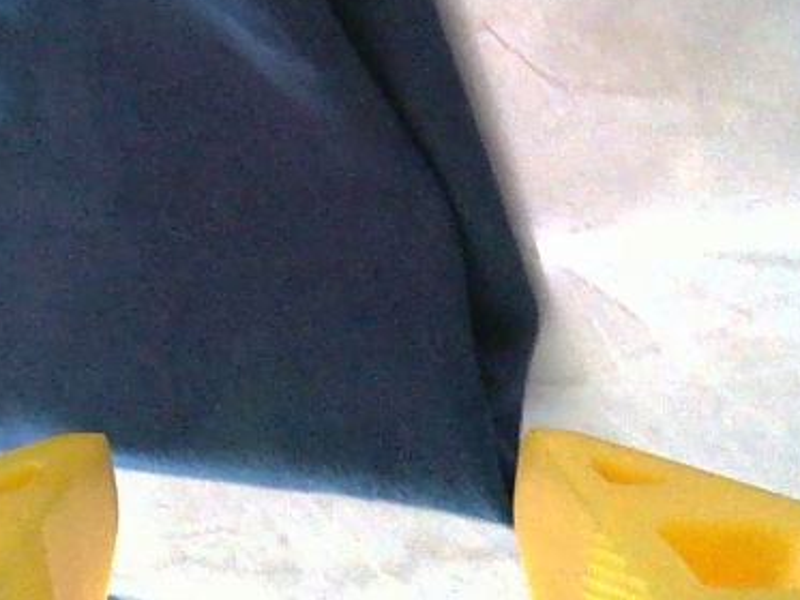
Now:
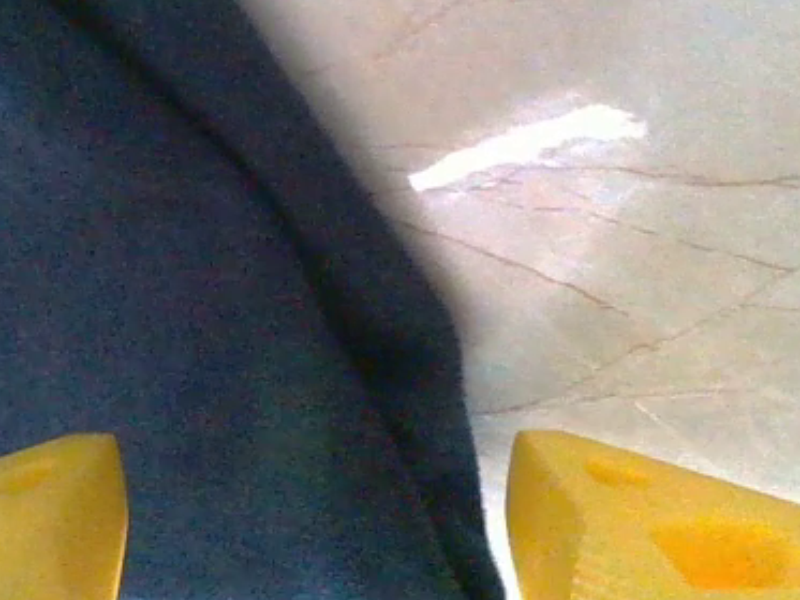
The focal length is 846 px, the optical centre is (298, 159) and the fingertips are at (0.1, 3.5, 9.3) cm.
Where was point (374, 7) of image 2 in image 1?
[545, 116]
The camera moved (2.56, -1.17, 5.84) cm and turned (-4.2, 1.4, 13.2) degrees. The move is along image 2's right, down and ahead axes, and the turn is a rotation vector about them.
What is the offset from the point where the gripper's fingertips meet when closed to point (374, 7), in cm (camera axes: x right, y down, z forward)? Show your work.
In image 1: (545, 116)
Lens distortion: small
Corrected for the turn = (545, 116) rotated by (4.2, -1.4, -13.2) degrees = (502, 1)
Parallax in x = 502 - 374 = 128 px
Pixels from centre = 502 - 298 = 204 px
Depth = (focal length × move right - pixels from centre × move ahead) / parallax = (846 × 2.56 - 204 × 5.84) / 128 = (2165.76 - 1191.36) / 128 = 974.4 / 128 = 7.6 cm
Right of the camera = (x - centre x) × depth / focal length = (374 - 298) × 7.6 / 846 = 0.7 cm
Down from the camera = (y - centre y) × depth / focal length = (7 - 159) × 7.6 / 846 = -1.4 cm
From the fingertips = (right, down, depth) - fingertips = (0.7, -1.4, 7.6) - (0.1, 3.5, 9.3) = (0.6, -4.9, -1.7) cm
Would closing now pinch that exact spot? no
